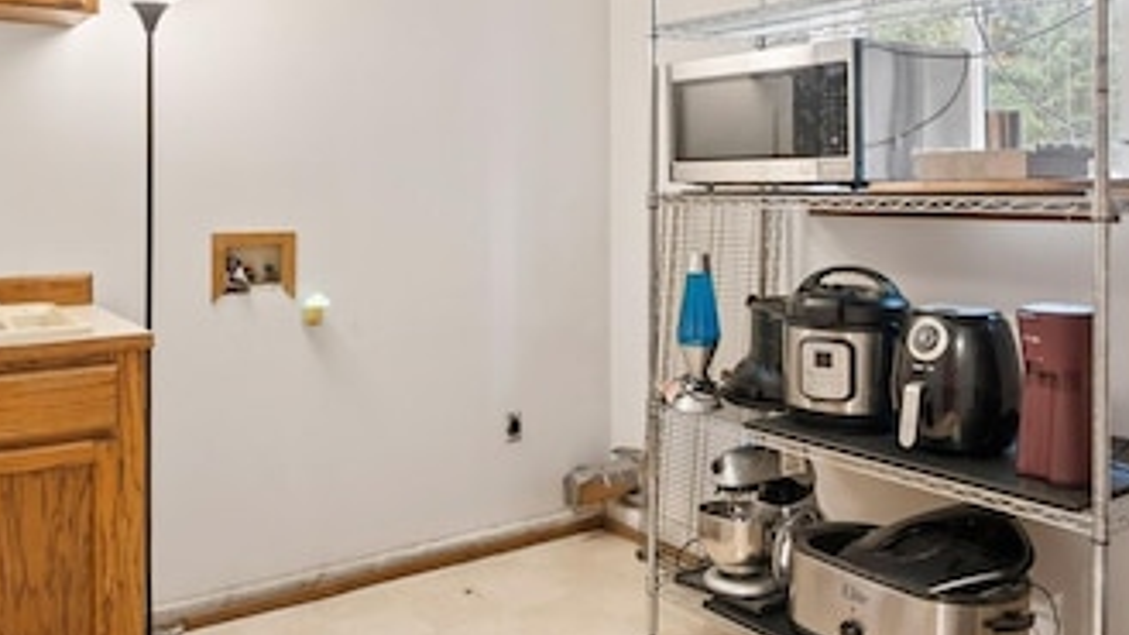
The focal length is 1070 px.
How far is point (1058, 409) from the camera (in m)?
2.064
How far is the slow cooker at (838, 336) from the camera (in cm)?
249.8
